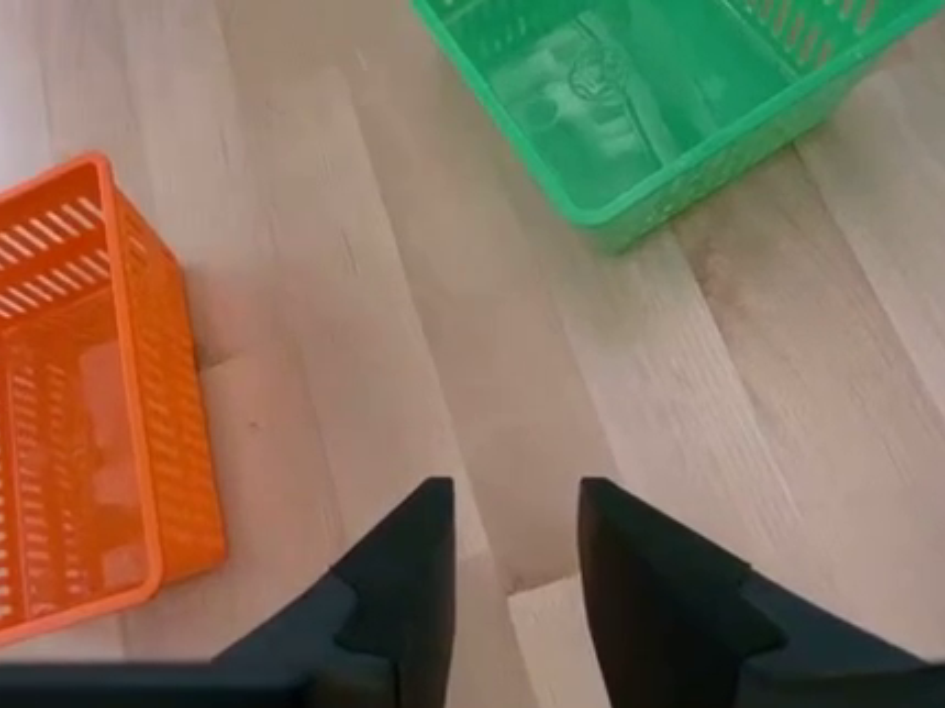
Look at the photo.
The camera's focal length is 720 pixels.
Prompt: How should the gripper move sideways to line up with the green basket at (645, 95): to the left or to the right?
Response: right

Prompt: Is the orange basket at (34, 509) located right or left of the gripper in the camera view?
Response: left

Prompt: Starting from the orange basket at (34, 509), which way in the image do you go to reach the green basket at (645, 95): up or down?
Response: up

